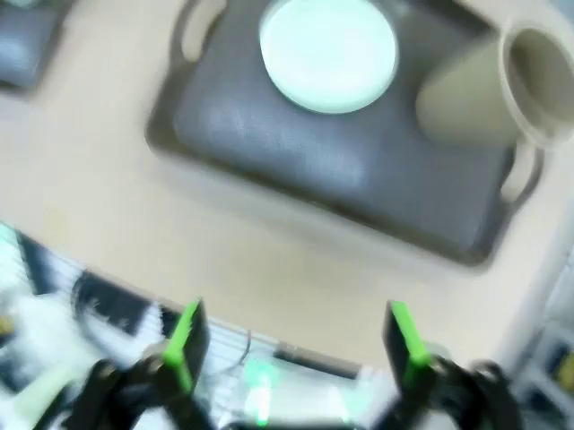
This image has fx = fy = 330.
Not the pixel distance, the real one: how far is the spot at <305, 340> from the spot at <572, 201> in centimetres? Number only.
41.3
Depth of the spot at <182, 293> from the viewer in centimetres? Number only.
33.4
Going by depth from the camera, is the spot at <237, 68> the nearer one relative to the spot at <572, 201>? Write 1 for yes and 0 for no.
1
